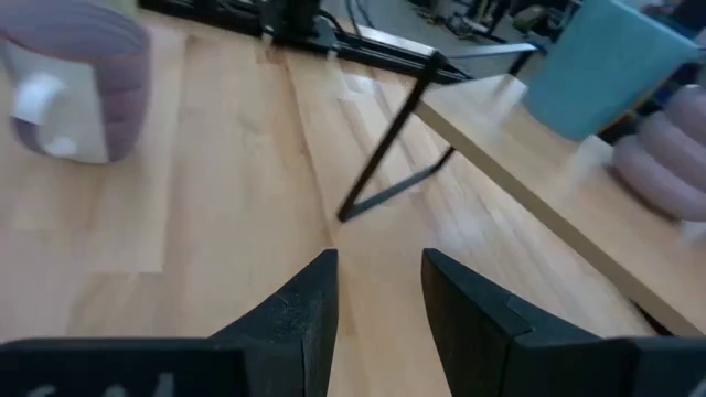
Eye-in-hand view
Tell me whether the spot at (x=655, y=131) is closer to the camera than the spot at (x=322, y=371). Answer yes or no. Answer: No.
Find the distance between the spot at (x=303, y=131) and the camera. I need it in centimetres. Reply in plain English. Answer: Roughly 43.0 centimeters.
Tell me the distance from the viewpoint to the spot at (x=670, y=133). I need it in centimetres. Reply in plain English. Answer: Approximately 26.0 centimeters.
